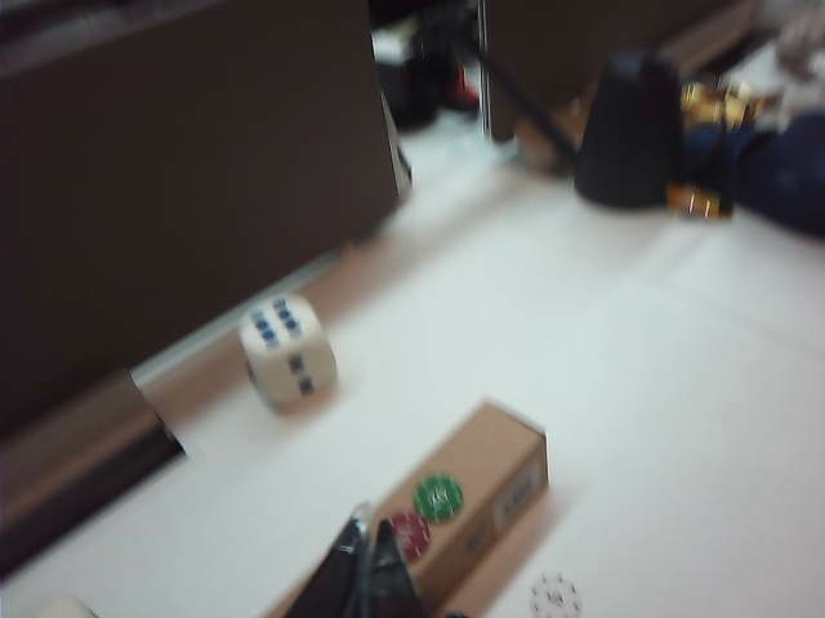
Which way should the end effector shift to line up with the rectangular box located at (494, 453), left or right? right
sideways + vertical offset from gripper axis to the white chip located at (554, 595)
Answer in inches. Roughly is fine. right: 4 inches, down: 13 inches
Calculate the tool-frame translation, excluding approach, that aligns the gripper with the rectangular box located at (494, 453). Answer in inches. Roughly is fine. right: 3 inches, down: 10 inches
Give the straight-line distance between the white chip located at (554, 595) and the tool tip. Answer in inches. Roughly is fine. 16 inches
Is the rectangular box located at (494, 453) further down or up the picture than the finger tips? up
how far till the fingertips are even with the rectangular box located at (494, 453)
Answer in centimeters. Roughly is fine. 30 centimeters
